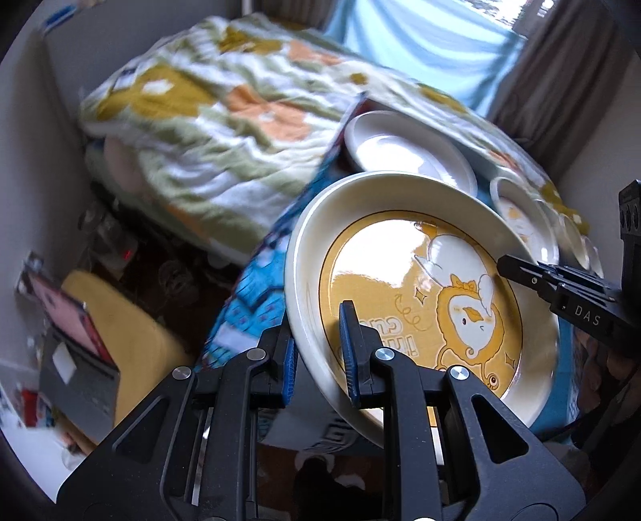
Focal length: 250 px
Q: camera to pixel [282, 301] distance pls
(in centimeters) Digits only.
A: 19.1
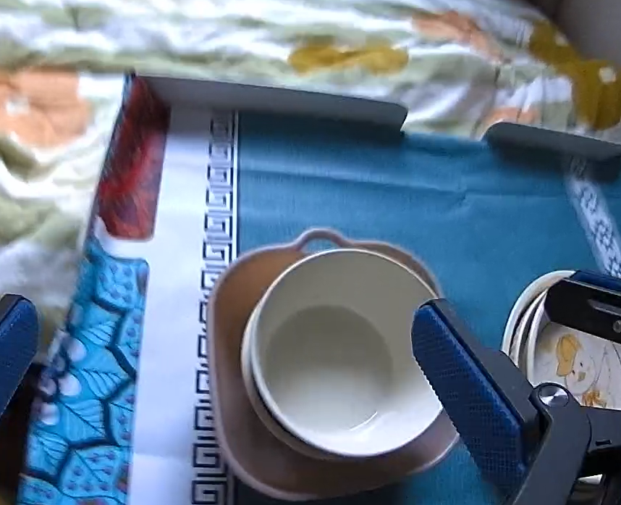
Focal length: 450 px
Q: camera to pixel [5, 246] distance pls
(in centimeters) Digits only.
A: 44.1
